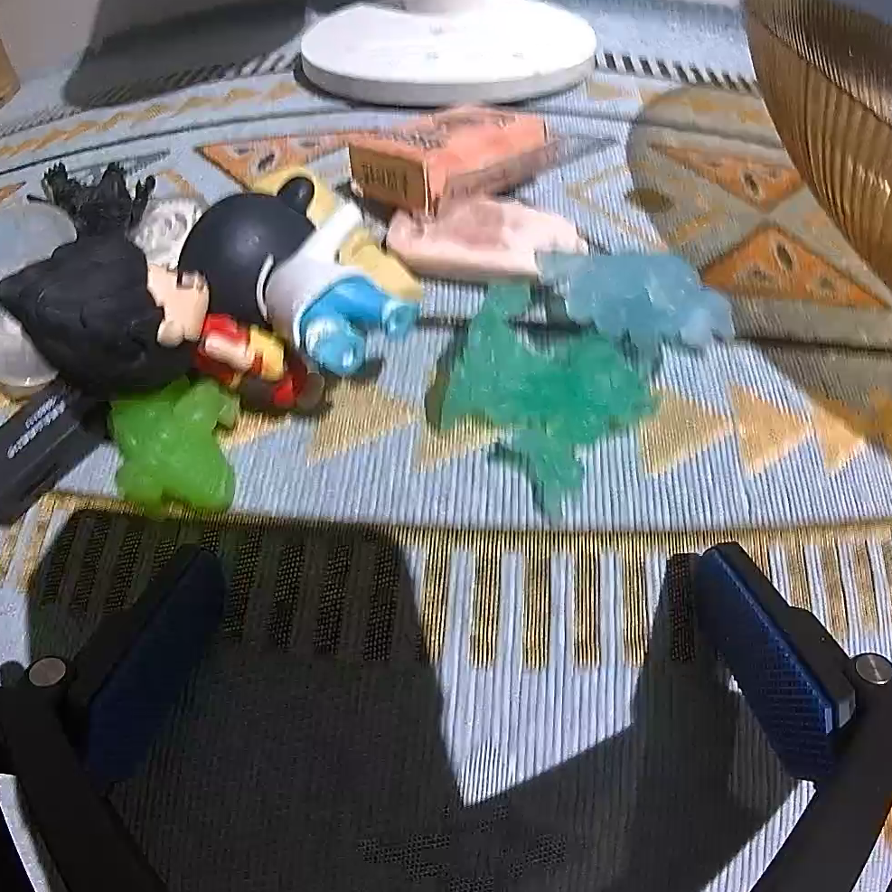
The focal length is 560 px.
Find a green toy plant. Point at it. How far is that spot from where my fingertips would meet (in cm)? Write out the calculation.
Where the fingertips would meet: pixel (460, 544), depth ≈ 12.9 cm
Green toy plant: pixel (558, 399), depth ≈ 12.5 cm
Forward = object depth − fingertip depth = 12.5 − 12.9 = -0.4 cm
Right of the fingertips ≈ 2.2 cm
Down from the fingertips ≈ -3.4 cm
Distance = √(forward² + right² + down²) = √((-0.4)² + 2.2² + (-3.4)²) = 4.1 cm
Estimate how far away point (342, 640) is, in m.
0.103
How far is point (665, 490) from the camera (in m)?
0.121
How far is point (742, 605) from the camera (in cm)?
8.5
